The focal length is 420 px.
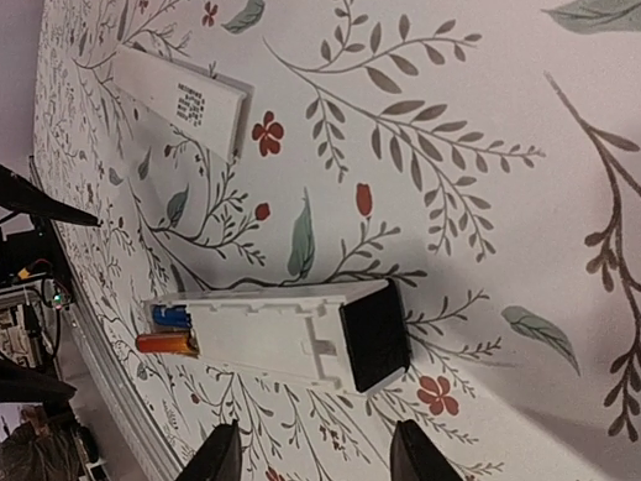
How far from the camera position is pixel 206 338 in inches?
6.31

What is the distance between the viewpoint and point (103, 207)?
0.996 ft

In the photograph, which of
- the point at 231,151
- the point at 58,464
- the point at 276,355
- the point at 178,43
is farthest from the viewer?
the point at 58,464

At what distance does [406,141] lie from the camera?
109mm

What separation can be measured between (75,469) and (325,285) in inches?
115.07

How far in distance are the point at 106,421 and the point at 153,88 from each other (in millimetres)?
474

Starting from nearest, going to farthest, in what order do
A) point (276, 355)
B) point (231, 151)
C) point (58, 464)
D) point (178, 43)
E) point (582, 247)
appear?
point (582, 247) < point (276, 355) < point (231, 151) < point (178, 43) < point (58, 464)

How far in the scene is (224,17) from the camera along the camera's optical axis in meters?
0.15

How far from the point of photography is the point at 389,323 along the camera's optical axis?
114 mm

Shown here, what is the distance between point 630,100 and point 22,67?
2.400ft

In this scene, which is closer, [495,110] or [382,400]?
[495,110]

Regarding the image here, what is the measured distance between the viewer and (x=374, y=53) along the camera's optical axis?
0.11 meters

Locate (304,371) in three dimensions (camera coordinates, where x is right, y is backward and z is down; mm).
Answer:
(-5, -119, 38)

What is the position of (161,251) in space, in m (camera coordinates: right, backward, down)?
(-0.092, -0.233, 0.007)

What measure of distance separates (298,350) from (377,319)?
0.082 ft

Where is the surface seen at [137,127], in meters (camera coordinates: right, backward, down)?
(-0.110, -0.232, -0.067)

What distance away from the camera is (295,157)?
5.52 inches

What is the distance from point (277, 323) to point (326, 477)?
88 mm

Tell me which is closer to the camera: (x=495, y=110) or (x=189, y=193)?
(x=495, y=110)

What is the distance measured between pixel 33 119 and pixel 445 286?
67.2 cm

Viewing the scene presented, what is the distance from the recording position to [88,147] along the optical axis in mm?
317

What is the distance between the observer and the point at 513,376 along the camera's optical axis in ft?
0.32
